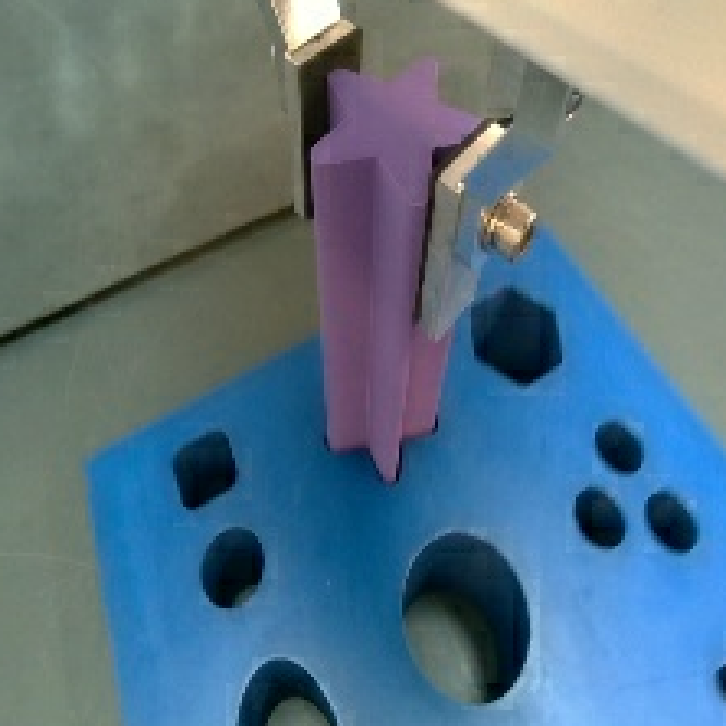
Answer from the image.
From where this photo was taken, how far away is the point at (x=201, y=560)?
approximately 18.6 cm
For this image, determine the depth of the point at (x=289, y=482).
approximately 20.1 cm
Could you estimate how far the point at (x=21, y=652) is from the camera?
approximately 21.7 cm
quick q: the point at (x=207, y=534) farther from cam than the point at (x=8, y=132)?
no
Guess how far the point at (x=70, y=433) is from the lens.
approximately 26.5 cm
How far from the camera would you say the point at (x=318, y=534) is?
approximately 19.1 cm
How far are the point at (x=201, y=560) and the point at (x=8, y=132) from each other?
approximately 22.4 cm
